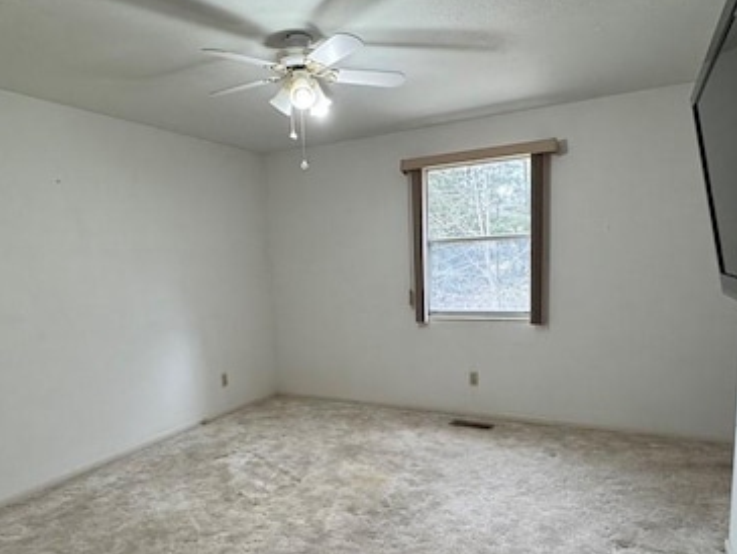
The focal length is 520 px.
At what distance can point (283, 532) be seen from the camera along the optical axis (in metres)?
2.39

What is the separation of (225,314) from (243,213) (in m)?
0.91

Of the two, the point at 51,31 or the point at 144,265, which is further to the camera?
the point at 144,265

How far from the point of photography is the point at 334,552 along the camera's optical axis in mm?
2204

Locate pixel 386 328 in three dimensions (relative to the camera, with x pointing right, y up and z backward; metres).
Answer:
(0.15, -0.46, -4.43)

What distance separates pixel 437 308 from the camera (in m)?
4.28

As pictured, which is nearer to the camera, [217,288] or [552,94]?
[552,94]

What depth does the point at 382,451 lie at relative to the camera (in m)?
3.40

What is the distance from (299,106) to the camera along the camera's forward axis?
2.46m

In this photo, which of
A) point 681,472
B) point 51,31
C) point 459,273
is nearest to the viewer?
point 51,31

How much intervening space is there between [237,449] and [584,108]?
3312mm

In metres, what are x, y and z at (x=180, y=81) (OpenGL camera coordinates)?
(-1.03, 1.04, -2.93)

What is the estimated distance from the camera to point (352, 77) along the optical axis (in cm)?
249

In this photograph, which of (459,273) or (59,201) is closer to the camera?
(59,201)

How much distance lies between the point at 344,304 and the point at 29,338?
7.92 feet

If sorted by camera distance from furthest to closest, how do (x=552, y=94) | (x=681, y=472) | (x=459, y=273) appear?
(x=459, y=273), (x=552, y=94), (x=681, y=472)

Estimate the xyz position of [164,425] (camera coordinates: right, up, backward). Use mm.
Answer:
(-1547, -1137, -3803)

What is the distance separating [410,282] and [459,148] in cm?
108

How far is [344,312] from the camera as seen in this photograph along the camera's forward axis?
4.62 meters

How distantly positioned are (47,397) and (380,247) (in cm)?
264

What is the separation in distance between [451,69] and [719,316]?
2.27 meters

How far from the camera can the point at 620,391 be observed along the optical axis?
12.0 feet

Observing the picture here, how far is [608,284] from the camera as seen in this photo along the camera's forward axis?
144 inches
